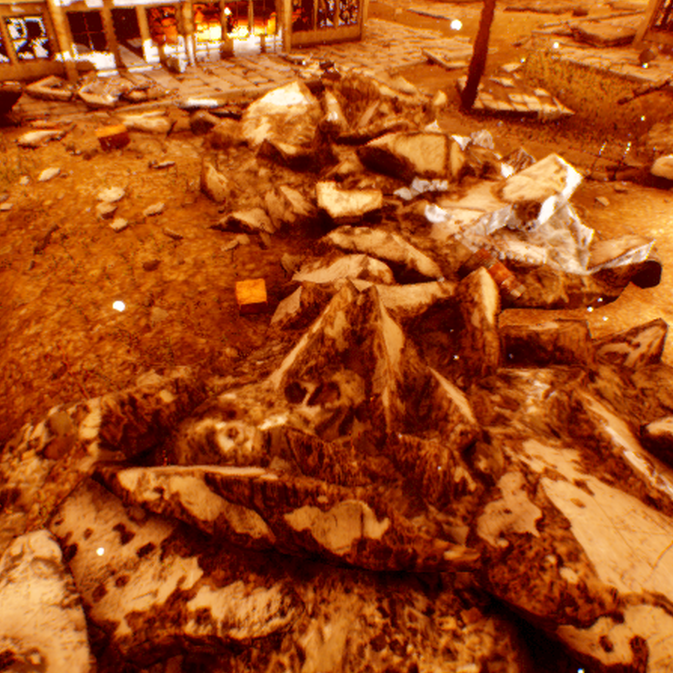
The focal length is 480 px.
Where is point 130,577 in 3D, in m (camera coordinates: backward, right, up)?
(-3.64, -1.52, -1.74)

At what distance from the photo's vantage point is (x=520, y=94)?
687 inches

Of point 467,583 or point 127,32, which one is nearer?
point 467,583

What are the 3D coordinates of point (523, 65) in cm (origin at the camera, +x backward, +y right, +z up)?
(-2086, 832, 1216)

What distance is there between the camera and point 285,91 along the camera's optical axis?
12224mm

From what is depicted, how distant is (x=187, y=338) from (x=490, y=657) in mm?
4596

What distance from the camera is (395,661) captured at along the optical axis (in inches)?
123

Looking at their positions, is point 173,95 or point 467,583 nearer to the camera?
point 467,583

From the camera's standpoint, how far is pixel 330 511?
10.7 feet

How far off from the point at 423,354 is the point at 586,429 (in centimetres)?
195

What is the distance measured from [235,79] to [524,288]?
55.6 feet

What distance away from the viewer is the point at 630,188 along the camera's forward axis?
1182 cm

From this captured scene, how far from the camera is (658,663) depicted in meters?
3.05

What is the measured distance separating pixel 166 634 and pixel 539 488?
284 centimetres

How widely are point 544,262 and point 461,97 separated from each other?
1226cm

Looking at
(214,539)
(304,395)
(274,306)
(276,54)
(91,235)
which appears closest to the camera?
(214,539)

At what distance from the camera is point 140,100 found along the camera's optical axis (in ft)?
51.5

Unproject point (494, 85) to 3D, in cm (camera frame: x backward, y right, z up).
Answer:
(-1762, 594, 952)

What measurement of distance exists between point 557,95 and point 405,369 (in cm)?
1766

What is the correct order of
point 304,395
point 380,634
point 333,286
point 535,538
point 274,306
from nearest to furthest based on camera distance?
point 380,634
point 535,538
point 304,395
point 333,286
point 274,306

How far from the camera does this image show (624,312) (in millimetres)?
7994

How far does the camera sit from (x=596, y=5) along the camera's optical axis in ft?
119

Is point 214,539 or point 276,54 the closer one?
point 214,539
